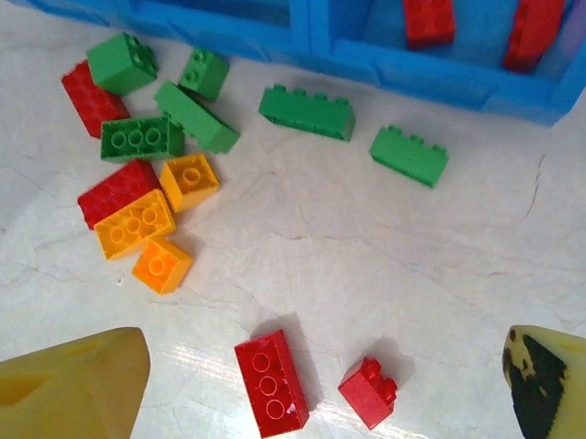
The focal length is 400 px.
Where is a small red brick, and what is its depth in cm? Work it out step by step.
Position in the image: (368, 392)
Endpoints: (354, 371), (389, 415)
Apparent size = sqrt((389 - 354)^2 + (415 - 371)^2) = 56 px
True size ≈ 3.3 cm
Distance = focal length * true size / apparent size = 400 * 3.3 / 56 = 23.6 cm
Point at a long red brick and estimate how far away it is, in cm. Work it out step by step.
Position in the image: (271, 382)
Endpoints: (248, 392), (298, 377)
Apparent size = sqrt((298 - 248)^2 + (392 - 377)^2) = 52 px
True size ≈ 3.6 cm
Distance = focal length * true size / apparent size = 400 * 3.6 / 52 = 27.7 cm
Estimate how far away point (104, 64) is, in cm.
31.8
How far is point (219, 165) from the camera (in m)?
0.32
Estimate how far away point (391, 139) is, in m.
0.26
